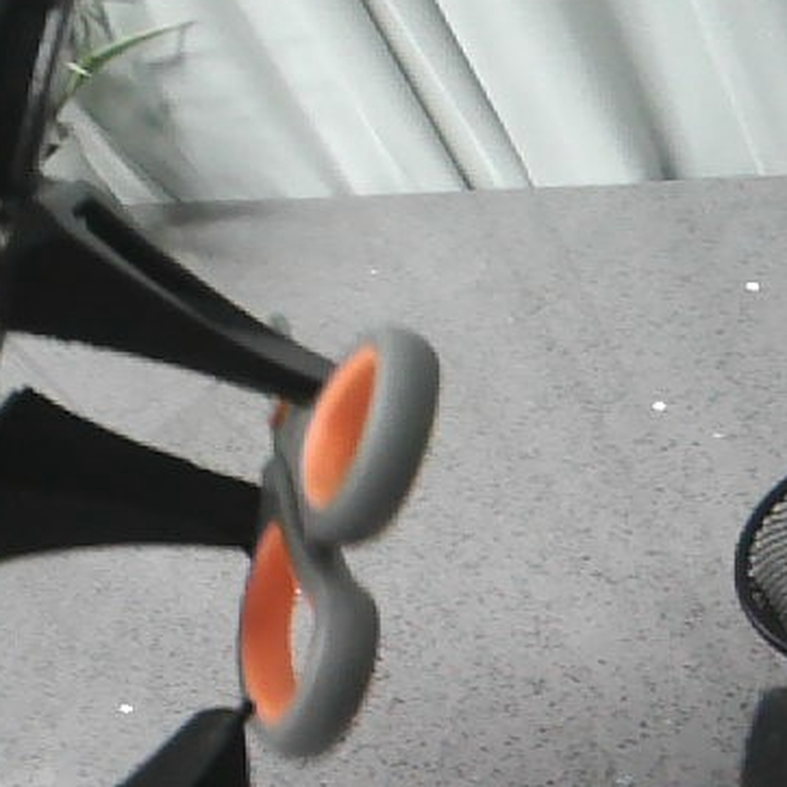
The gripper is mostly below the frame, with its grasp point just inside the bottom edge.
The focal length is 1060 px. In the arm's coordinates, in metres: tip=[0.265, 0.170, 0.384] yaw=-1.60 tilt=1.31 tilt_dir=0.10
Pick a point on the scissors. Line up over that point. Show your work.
Scissors: pixel (351, 448)
Where the gripper would land: below the image
Offset right in the image ≈ -0.026 m
Offset up in the image ≈ 0.077 m
Image right, in the arm's axes = (cos(yaw), sin(yaw)) = (cos(-1.60), sin(-1.60)) = (-0.029, -1.000)
Image up, in the arm's axes = (-sin(yaw), cos(yaw)) = (1.000, -0.029)
Move = offset right * image right + offset up * image up = -0.026 * (-0.029, -1.000) + 0.077 * (1.000, -0.029) = (0.078, 0.024) m
New position = tip + move = (0.265, 0.170) + (0.078, 0.024) = (0.343, 0.194) m
Length of the move = sqrt(0.078^2 + 0.024^2) = 0.082 m
Lined up already (within 0.02 m)? 0.082 >= 0.02, so no
